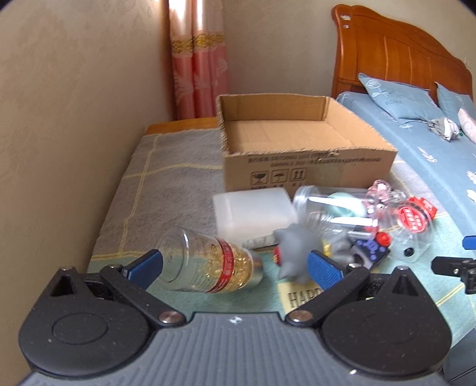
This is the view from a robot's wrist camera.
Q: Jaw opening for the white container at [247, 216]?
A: 3.2 inches
